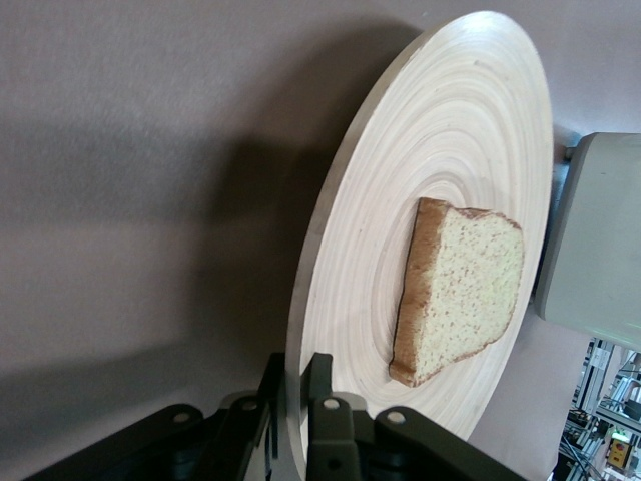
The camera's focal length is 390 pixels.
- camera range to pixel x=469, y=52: 189 millimetres
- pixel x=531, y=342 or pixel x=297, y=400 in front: pixel x=297, y=400
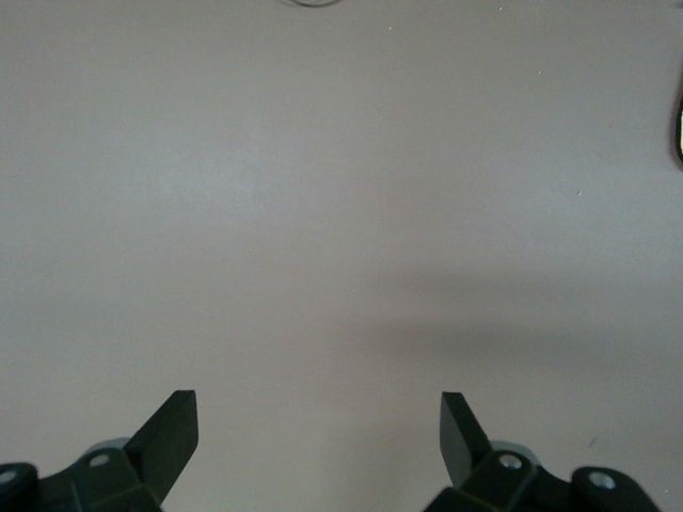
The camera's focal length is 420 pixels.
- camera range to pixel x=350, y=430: 627 millimetres
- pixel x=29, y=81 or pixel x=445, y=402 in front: pixel x=445, y=402
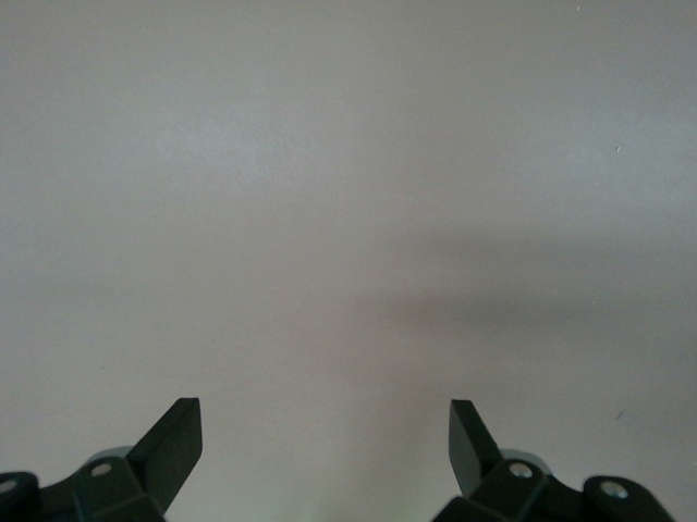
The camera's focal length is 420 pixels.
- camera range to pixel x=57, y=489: 105 millimetres
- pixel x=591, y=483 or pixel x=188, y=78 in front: pixel x=591, y=483
